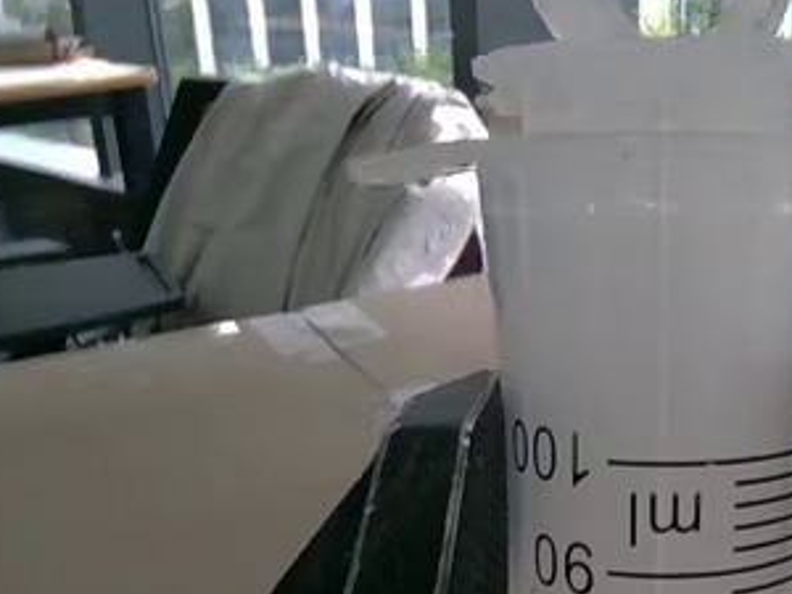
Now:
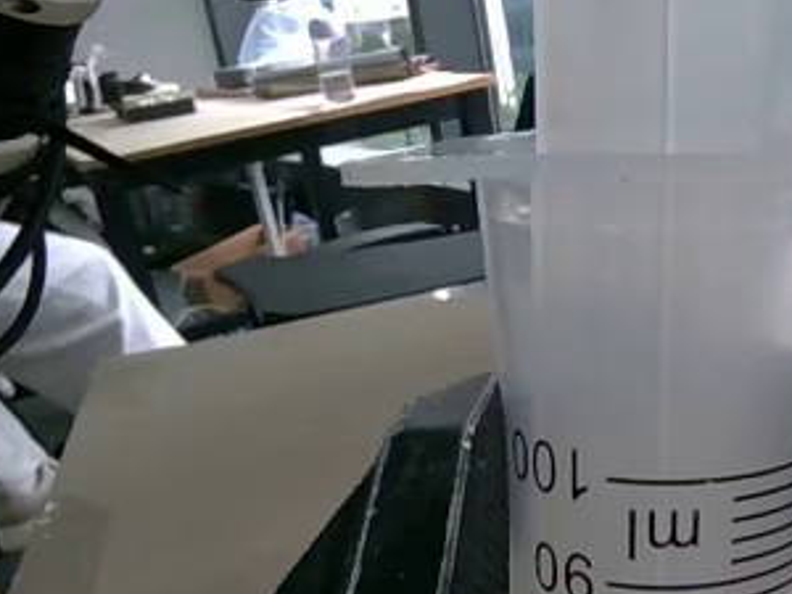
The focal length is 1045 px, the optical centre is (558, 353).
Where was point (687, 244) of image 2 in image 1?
moved
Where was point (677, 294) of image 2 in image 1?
moved
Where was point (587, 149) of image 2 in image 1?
moved
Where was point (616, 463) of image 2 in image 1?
moved
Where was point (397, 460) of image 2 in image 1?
on the gripper
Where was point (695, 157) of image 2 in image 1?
moved
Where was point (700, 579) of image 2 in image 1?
moved
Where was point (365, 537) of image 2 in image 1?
on the gripper
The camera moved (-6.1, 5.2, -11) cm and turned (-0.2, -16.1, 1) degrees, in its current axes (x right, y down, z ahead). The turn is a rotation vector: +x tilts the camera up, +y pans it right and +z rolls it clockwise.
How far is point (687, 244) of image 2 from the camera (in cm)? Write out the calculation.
In image 1: it moved, so can't triangulate
Depth ~ 8.3 cm
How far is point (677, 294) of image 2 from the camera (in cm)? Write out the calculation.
In image 1: it moved, so can't triangulate
Depth ~ 8.4 cm
